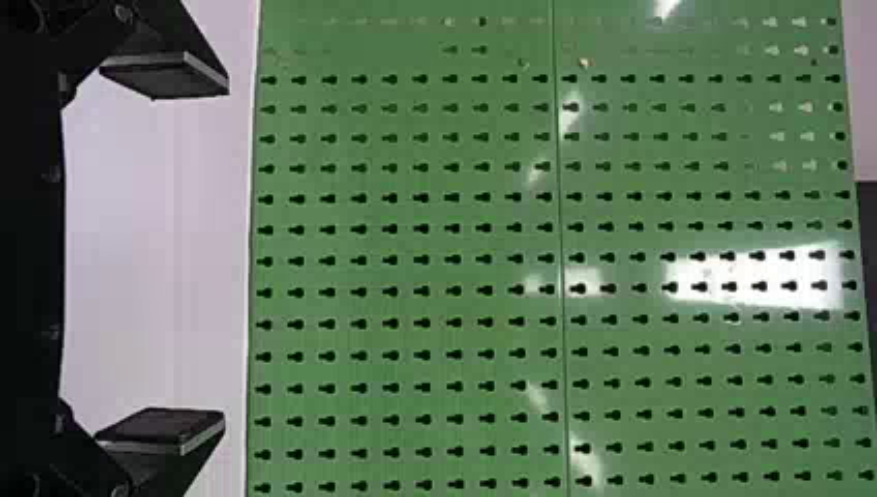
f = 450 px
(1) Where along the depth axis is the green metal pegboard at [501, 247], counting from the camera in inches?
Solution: roughly 28.8 in
